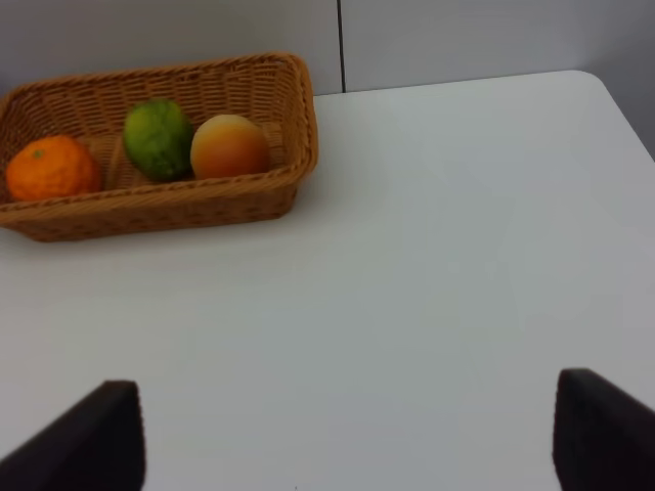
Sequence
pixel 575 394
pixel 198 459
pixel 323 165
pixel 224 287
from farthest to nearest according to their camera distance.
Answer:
pixel 323 165
pixel 224 287
pixel 198 459
pixel 575 394

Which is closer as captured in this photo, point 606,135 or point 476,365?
point 476,365

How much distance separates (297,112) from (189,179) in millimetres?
118

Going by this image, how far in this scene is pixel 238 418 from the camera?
42.1cm

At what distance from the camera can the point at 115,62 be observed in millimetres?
654

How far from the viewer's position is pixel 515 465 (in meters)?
0.39

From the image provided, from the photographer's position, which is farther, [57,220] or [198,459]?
[57,220]

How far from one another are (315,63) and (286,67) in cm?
5.2

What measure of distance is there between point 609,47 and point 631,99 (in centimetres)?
8.5

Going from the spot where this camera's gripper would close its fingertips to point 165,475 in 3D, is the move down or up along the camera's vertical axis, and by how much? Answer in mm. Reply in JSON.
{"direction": "down", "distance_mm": 114}

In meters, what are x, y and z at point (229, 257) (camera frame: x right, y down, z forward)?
(-0.085, 0.009, 0.526)

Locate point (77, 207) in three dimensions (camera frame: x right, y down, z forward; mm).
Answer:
(-197, -31, 489)

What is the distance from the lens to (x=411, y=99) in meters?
0.67

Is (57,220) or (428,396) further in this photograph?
(57,220)

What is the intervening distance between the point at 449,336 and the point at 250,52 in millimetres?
373

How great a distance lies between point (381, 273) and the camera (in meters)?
0.50

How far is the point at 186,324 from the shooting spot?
47.9 centimetres

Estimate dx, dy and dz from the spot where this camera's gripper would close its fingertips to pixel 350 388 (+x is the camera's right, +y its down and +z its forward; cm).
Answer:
(1.2, 6.8, 31.1)

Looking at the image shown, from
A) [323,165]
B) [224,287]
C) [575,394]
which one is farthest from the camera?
[323,165]

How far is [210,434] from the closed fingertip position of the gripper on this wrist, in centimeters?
32.0

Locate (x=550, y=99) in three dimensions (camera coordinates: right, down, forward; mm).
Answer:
(229, -154, 656)

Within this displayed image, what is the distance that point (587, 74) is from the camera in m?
0.69

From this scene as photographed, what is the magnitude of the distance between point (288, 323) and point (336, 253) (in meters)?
0.08

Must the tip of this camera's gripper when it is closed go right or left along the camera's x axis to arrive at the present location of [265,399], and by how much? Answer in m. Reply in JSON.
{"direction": "left", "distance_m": 0.047}

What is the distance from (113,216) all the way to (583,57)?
51.2 centimetres

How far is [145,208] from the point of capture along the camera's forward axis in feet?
1.62

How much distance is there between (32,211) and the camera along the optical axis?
489mm
